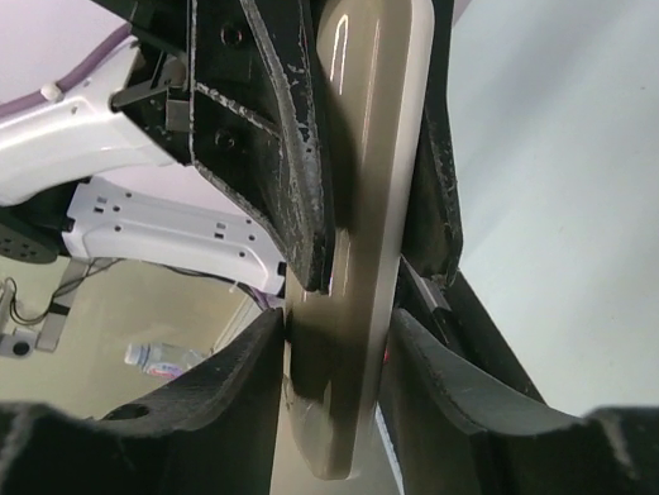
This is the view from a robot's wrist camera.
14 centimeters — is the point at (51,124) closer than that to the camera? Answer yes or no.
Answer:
No
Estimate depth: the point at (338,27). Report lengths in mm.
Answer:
108
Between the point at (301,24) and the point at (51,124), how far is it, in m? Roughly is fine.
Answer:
0.26
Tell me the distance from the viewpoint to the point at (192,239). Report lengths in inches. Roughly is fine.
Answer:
18
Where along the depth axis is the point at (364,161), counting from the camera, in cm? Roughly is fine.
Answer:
11
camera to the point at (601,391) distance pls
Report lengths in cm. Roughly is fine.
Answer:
33
